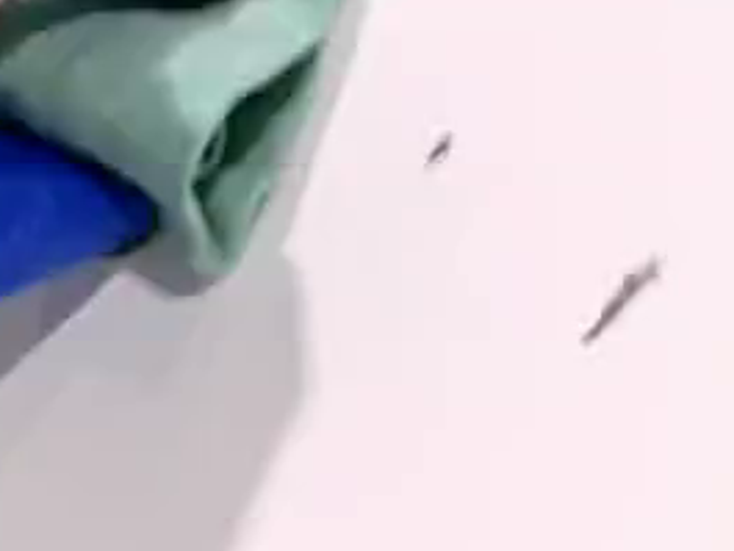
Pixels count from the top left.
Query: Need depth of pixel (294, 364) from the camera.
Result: 3.0 in
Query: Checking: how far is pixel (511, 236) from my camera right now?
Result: 2.9 in
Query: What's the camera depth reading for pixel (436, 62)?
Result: 3.1 in
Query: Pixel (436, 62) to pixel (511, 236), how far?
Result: 0.6 in
